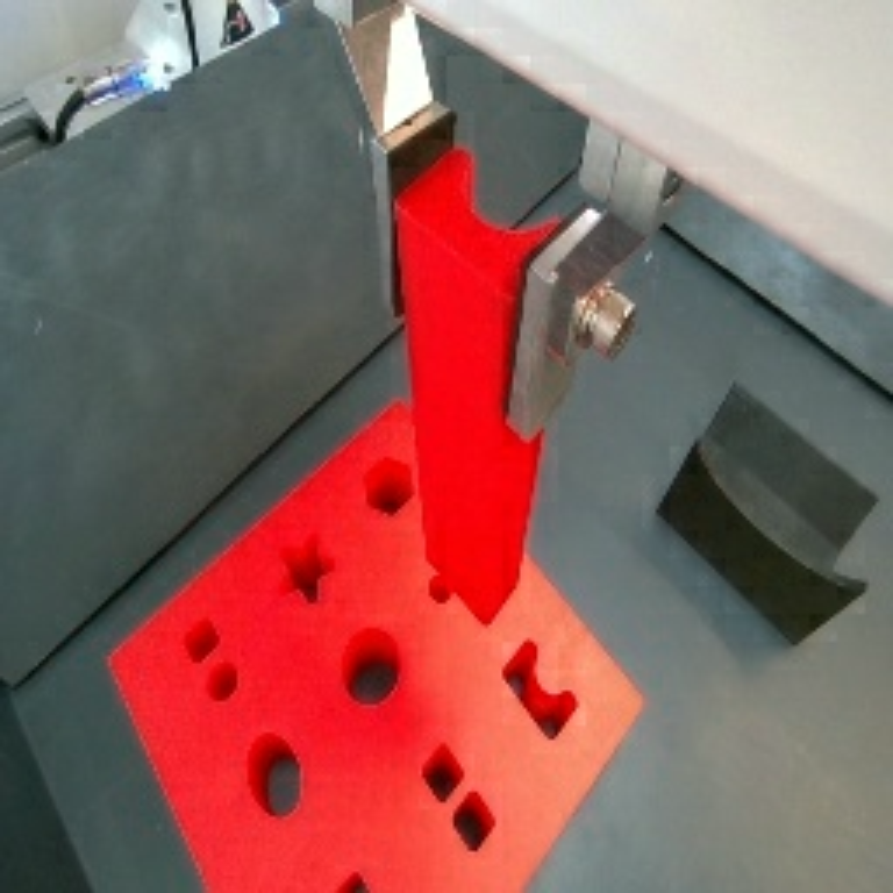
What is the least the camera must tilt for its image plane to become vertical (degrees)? 57
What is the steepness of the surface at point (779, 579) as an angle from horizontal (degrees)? 89
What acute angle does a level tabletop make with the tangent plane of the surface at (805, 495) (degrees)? 54
